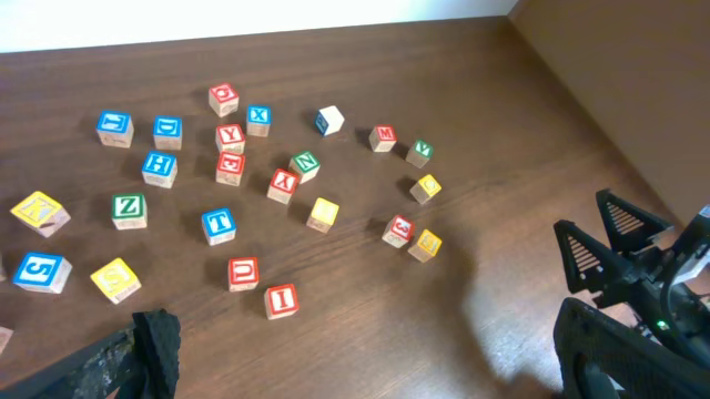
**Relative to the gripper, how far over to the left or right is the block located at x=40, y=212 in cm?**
Left 31.8 centimetres

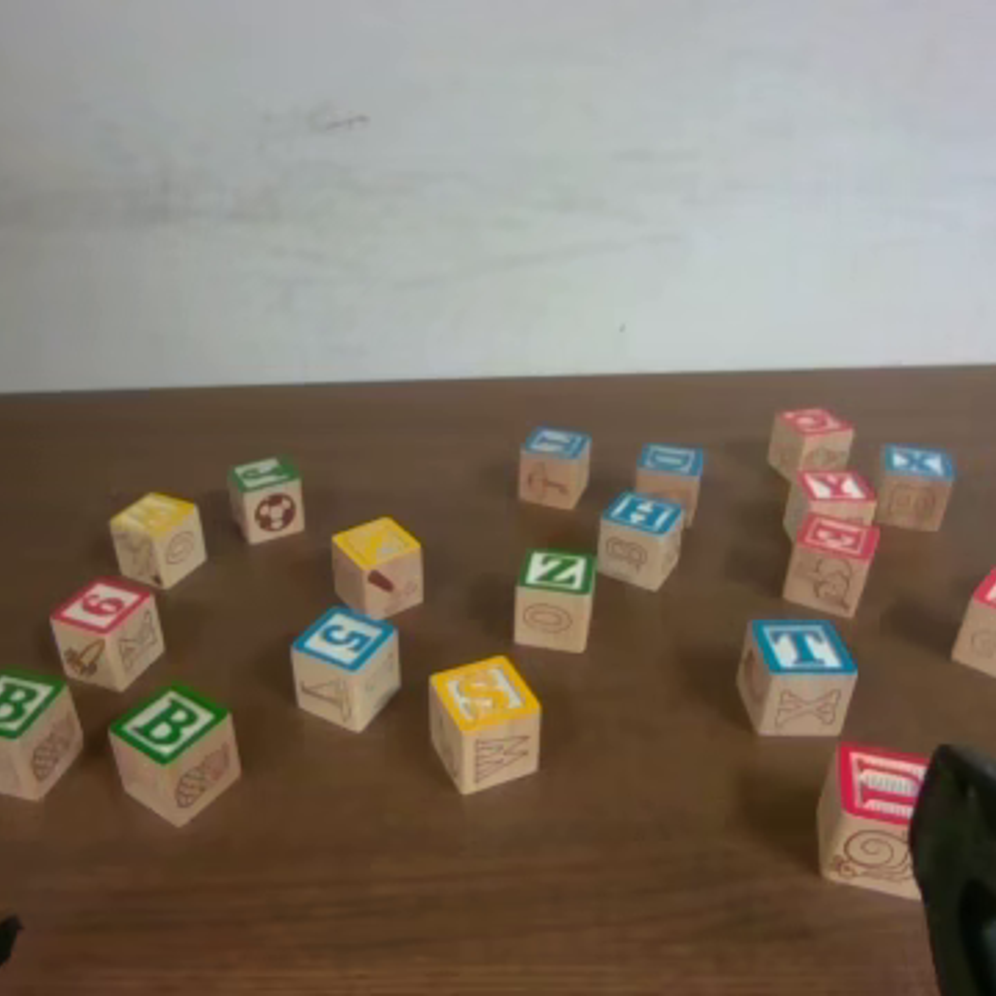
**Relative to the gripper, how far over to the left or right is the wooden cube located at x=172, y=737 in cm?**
Left 8.0 centimetres

